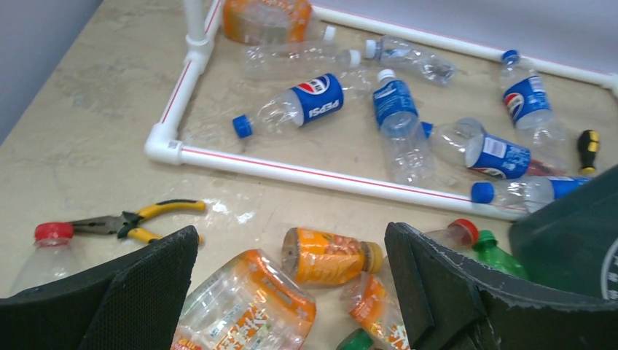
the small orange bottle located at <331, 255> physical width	6.2 centimeters.
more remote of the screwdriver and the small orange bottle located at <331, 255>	The screwdriver.
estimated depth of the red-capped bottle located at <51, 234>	33.1 centimeters.
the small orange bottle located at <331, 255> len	12.1 centimeters.
